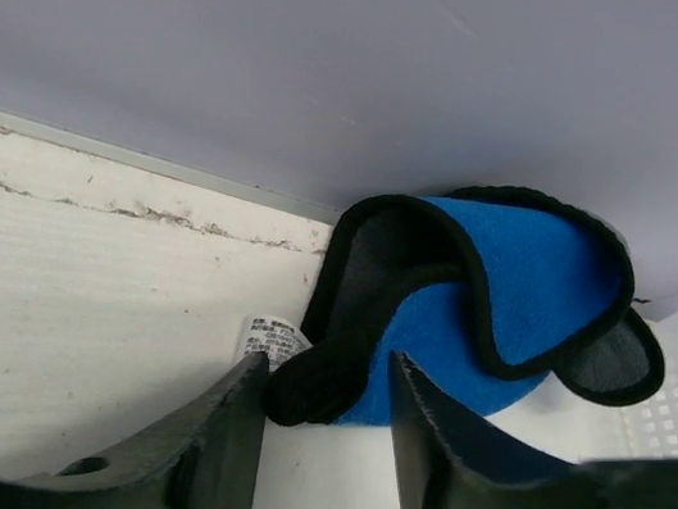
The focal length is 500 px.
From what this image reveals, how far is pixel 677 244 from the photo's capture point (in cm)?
29.8

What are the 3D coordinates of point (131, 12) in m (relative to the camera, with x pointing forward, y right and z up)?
(0.119, -0.048, 0.056)

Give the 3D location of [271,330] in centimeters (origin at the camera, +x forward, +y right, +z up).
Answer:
(16.0, -2.2, -2.4)

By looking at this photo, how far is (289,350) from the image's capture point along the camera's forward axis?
15.7 cm

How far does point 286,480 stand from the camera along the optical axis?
15.1 cm

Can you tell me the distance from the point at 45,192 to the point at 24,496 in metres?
0.111

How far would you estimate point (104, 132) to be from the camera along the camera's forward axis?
149 mm

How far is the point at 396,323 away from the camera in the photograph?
0.175 m

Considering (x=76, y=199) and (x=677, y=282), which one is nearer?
(x=76, y=199)

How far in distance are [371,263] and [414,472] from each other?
4.78 inches

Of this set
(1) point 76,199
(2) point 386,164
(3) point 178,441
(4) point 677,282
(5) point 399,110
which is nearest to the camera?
(3) point 178,441

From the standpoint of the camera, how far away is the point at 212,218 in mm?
166

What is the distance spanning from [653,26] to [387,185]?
0.102 meters

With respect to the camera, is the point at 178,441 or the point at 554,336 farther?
the point at 554,336

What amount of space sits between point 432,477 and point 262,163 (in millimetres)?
132

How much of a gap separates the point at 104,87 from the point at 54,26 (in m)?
0.020

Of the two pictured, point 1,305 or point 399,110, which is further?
point 399,110

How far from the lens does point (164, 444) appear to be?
81mm

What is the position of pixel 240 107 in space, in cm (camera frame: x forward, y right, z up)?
(15.1, -2.9, 4.4)

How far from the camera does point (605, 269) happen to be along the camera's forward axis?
239mm

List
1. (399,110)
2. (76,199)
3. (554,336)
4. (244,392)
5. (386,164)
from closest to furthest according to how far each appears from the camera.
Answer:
1. (244,392)
2. (76,199)
3. (399,110)
4. (386,164)
5. (554,336)

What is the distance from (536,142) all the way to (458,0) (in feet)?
0.259

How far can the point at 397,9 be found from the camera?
12.7cm
